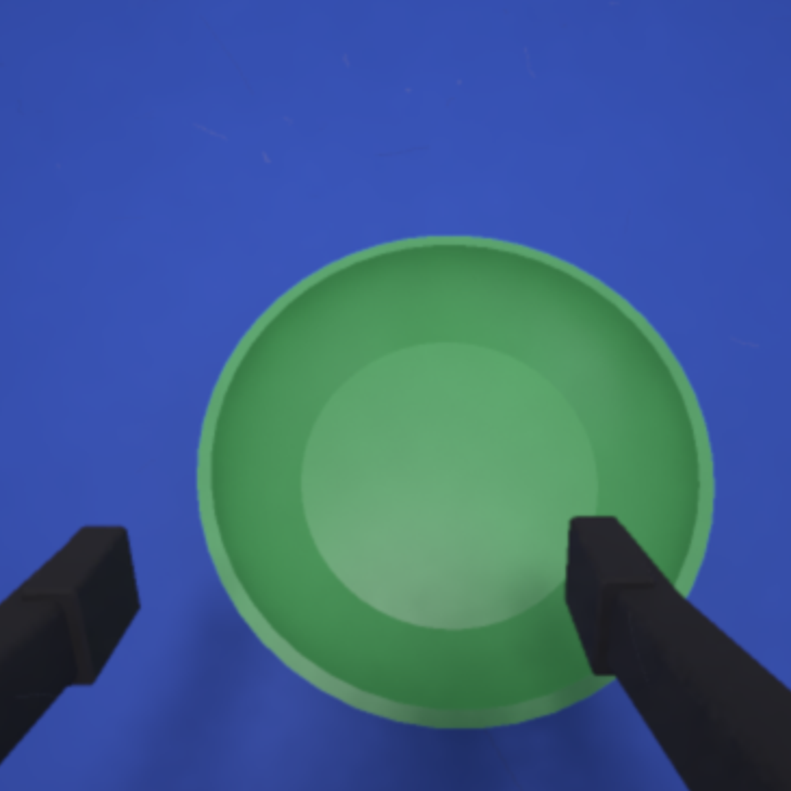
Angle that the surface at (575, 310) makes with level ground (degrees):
63
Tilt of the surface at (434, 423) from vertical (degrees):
90
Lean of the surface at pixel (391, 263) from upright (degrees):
16
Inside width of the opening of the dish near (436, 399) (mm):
113
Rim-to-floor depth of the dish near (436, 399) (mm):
25
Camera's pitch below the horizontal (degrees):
65
